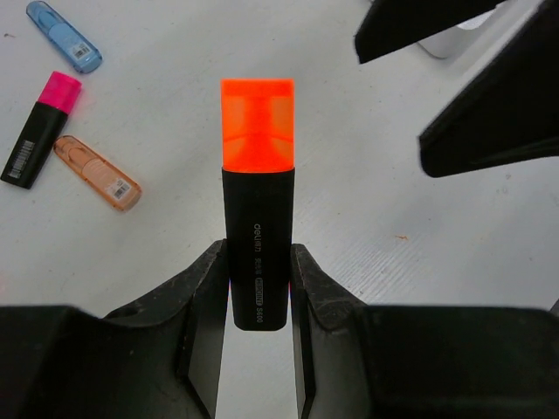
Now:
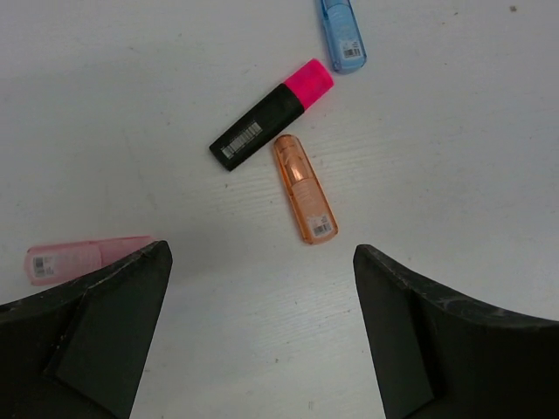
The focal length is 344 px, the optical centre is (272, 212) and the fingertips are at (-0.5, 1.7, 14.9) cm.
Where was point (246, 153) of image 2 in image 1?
[34, 167]
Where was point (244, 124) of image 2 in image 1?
[18, 147]
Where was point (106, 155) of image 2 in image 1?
out of view
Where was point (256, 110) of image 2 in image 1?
[24, 132]
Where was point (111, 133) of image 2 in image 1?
out of view
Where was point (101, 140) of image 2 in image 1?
out of view
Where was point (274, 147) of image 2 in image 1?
[56, 152]
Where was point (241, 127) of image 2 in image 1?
[17, 150]
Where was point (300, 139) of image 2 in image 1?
[76, 135]
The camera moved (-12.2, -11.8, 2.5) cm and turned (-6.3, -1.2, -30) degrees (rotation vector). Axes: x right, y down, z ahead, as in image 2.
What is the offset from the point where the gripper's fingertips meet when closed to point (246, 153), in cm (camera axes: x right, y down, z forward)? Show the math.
In image 1: (34, 167)
Lens distortion: small
Without the rotation = (34, 167) rotated by (6.3, 1.2, 30) degrees = (100, 15)
Parallax in x = 100 - 246 = -146 px
Pixels from centre = 100 - 272 = -172 px
Depth = (focal length * move right - pixels from centre * move ahead) / parallax = (344 * (-12.2) - (-172) * 2.5) / (-146) = (-4196.8 - (-430)) / (-146) = -3766.8 / (-146) = 25.8 cm
Right of the camera = (x - centre x) * depth / focal length = (246 - 272) * 25.8 / 344 = -2.0 cm
Down from the camera = (y - centre y) * depth / focal length = (153 - 212) * 25.8 / 344 = -4.4 cm
From the fingertips = (right, down, depth) - fingertips = (-2.0, -4.4, 25.8) - (-0.5, 1.7, 14.9) = (-1.5, -6.1, 10.9) cm
Between the fingers? no
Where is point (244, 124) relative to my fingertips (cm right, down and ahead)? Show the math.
In image 1: (18, 147)
Lens distortion: small
Without the rotation = (18, 147) rotated by (6.3, 1.2, 30) degrees = (95, -13)
Parallax in x = 95 - 244 = -149 px
Pixels from centre = 95 - 272 = -177 px
Depth = (focal length * move right - pixels from centre * move ahead) / parallax = (344 * (-12.2) - (-177) * 2.5) / (-149) = (-4196.8 - (-442.5)) / (-149) = -3754.3 / (-149) = 25.2 cm
Right of the camera = (x - centre x) * depth / focal length = (244 - 272) * 25.2 / 344 = -2.1 cm
Down from the camera = (y - centre y) * depth / focal length = (124 - 212) * 25.2 / 344 = -6.4 cm
From the fingertips = (right, down, depth) - fingertips = (-2.1, -6.4, 25.2) - (-0.5, 1.7, 14.9) = (-1.6, -8.1, 10.3) cm
Between the fingers? no
